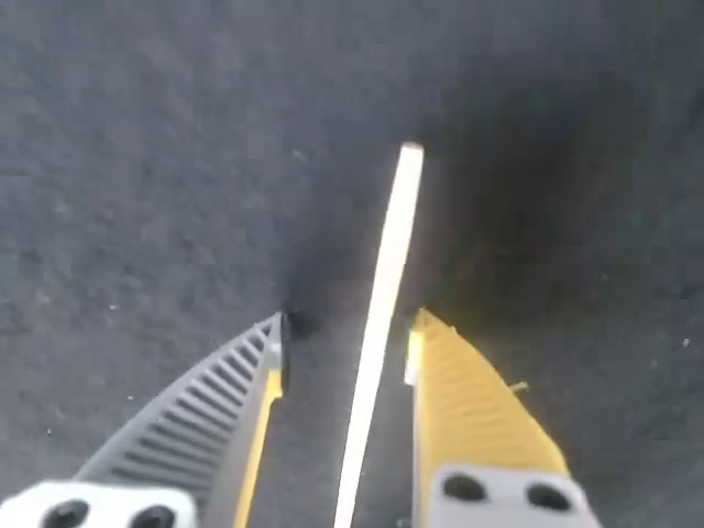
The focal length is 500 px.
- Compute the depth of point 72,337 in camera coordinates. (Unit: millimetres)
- It's roughly 124 millimetres from the lens.
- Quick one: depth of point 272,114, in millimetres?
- Roughly 86 millimetres from the viewpoint.
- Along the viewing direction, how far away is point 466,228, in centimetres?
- About 10.0 centimetres.
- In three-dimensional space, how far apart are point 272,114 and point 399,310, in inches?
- Roughly 2.1 inches in a straight line.
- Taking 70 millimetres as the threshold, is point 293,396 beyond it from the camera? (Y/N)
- Y
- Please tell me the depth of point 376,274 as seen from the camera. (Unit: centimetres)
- I'd estimate 10.8 centimetres.
